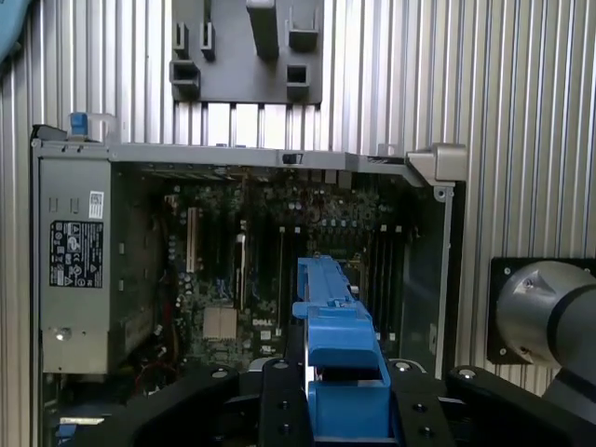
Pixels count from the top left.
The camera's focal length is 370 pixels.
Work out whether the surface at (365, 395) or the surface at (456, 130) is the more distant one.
the surface at (456, 130)
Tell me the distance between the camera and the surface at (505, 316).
approx. 21.0 in
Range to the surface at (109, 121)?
approx. 14.8 in
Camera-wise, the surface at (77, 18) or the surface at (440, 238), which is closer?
the surface at (440, 238)
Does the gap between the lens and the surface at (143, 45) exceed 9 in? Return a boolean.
true
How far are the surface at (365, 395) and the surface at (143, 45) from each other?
approx. 21.8 in
